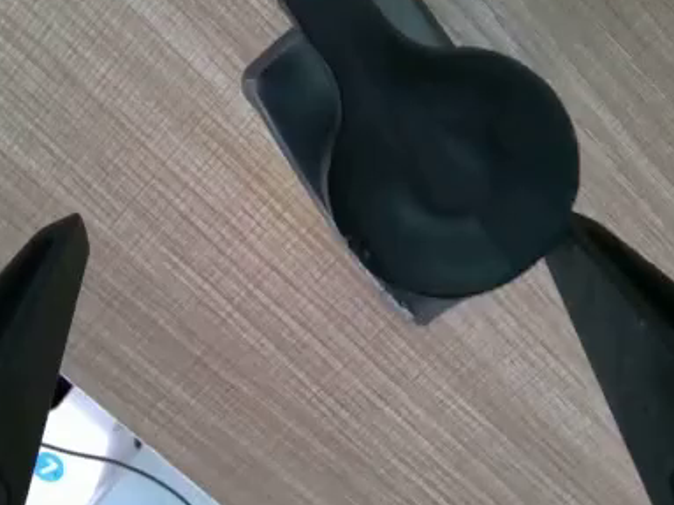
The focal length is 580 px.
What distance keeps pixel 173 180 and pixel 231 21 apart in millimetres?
60

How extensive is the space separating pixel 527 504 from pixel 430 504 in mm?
40

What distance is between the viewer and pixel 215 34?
0.660 feet

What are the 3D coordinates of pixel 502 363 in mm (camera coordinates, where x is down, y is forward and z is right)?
(43, 233, 64)

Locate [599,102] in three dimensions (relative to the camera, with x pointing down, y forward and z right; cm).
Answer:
(-5.3, 21.7, 9.2)

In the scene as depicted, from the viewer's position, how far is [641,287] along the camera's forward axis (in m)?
0.098

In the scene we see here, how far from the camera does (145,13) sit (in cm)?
19.8

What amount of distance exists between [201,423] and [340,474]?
6.1 cm

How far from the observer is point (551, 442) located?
0.793 feet

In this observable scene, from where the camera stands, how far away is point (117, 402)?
225 mm

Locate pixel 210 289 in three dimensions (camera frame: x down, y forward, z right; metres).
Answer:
(0.014, 0.219, -0.049)

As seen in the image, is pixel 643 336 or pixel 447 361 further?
pixel 447 361

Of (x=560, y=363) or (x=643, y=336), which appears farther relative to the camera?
(x=560, y=363)

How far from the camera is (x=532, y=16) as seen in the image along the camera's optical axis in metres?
0.209

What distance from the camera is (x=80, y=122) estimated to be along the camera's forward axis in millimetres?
203

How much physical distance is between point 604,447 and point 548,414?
0.028 metres

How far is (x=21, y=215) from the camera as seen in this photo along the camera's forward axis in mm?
207

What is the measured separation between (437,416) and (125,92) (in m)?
0.173

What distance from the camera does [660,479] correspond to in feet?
0.304

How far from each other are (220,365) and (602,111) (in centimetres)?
16.9
